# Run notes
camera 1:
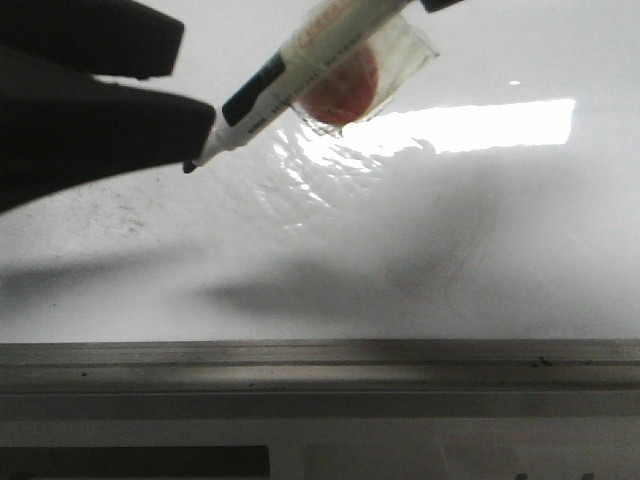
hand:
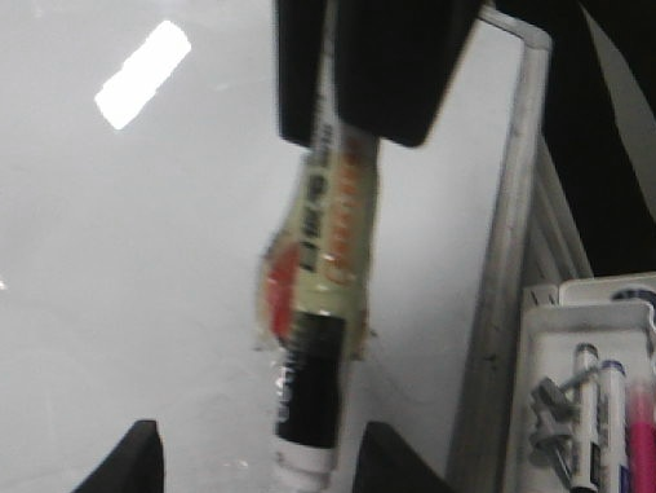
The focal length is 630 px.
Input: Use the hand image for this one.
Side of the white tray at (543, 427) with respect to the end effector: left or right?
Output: right
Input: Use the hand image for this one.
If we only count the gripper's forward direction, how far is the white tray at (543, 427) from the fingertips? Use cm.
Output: about 25.1cm
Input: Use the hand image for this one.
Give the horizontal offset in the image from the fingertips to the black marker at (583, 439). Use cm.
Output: right 20.5cm
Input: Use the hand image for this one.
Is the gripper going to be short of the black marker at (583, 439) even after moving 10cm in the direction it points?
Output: yes
